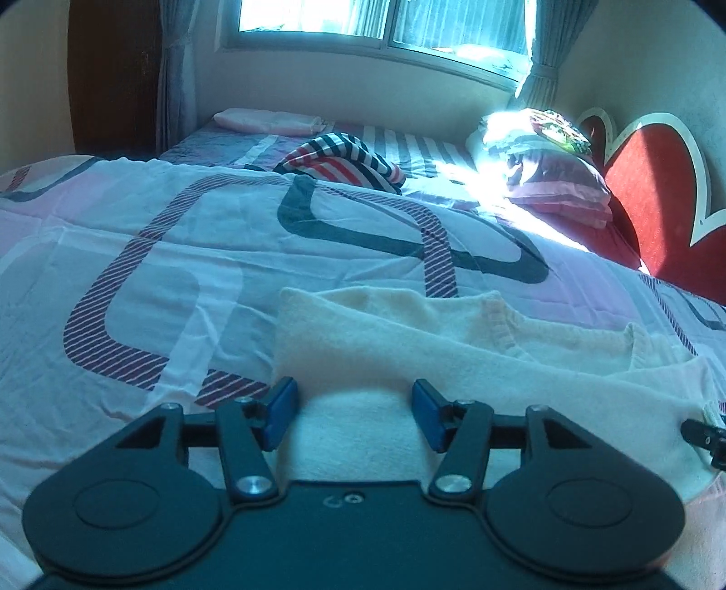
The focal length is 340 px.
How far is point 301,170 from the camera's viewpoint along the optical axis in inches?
28.03

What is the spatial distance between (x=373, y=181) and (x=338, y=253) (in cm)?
52.5

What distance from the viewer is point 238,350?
0.573ft

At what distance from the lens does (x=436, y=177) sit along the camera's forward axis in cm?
104.3

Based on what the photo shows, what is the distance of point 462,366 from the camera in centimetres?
17.3

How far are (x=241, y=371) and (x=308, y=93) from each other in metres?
1.740

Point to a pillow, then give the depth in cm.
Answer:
[558,180], 100.8 cm

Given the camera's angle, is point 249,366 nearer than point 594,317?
Yes

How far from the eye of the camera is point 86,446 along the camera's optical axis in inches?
4.46

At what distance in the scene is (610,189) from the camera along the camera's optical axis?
1.165 m

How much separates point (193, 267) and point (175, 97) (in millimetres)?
1746

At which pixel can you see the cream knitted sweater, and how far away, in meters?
(453,345), 0.184 meters

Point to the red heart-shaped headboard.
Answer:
[653, 180]

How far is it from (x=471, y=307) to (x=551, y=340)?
0.068 metres

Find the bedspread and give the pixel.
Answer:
(159, 254)

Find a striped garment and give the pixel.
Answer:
[344, 155]

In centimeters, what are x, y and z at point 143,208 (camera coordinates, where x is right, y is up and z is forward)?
(-19.7, 9.3, 26.0)

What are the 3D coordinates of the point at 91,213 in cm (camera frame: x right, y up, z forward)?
(-25.5, 9.2, 24.4)

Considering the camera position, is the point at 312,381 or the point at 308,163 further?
the point at 308,163

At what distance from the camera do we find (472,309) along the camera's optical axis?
0.214m

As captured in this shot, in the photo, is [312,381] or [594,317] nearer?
[312,381]

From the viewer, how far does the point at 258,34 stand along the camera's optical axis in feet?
4.246
